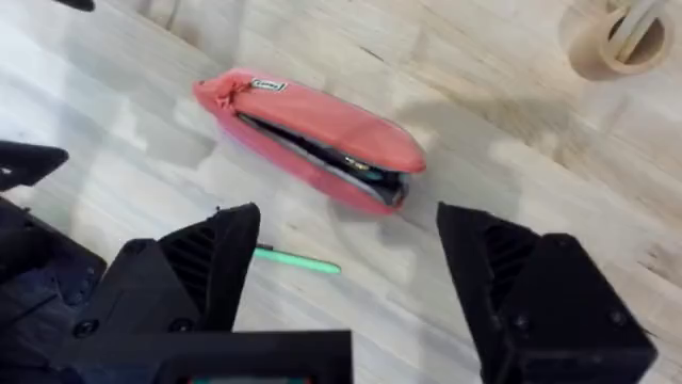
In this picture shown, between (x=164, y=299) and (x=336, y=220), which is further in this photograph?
(x=336, y=220)

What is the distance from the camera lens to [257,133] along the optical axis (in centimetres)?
35.4

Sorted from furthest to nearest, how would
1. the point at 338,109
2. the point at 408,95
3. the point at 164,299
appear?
the point at 408,95 > the point at 338,109 > the point at 164,299

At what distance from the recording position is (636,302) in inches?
16.42

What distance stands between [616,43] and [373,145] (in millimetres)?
227

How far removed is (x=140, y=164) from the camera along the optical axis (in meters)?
0.46

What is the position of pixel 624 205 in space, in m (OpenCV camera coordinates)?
(0.289, 0.019, 0.403)

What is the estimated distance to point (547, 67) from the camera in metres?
0.39

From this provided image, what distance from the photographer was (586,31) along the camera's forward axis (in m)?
0.36

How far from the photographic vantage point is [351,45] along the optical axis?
1.346ft

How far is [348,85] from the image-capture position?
41.7 centimetres

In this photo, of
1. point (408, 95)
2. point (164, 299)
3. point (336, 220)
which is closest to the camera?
point (164, 299)

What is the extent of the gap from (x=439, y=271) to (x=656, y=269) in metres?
0.22

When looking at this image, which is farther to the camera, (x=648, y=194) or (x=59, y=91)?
(x=59, y=91)

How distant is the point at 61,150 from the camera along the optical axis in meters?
0.26

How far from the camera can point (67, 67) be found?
1.488 feet

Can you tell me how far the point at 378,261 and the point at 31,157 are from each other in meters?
0.33

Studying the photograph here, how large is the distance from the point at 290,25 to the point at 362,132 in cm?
15.3

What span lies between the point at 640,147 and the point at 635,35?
0.12 meters

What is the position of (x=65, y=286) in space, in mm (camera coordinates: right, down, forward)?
(-352, 125, 489)

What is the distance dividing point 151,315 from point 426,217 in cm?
35.0

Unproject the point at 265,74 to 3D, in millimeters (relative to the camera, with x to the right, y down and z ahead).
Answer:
(-86, -121, 419)
